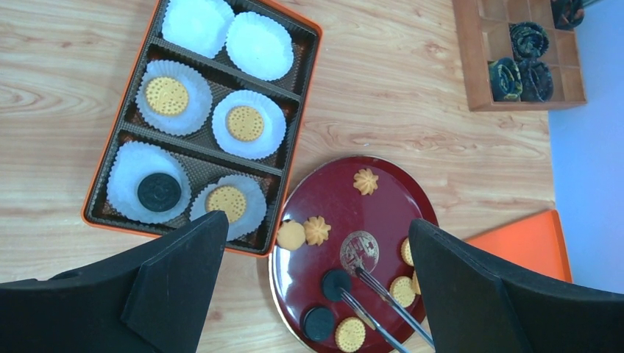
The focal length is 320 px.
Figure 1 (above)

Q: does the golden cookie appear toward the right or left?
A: left
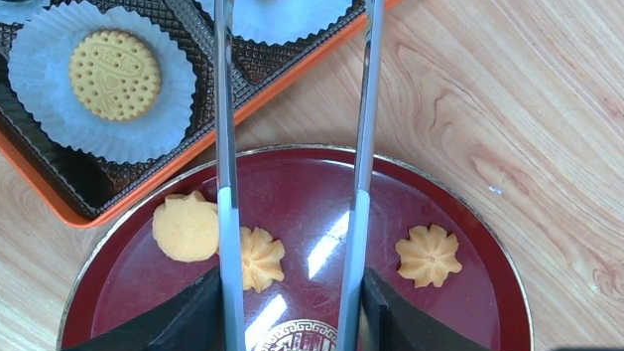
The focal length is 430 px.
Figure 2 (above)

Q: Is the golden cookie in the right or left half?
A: left
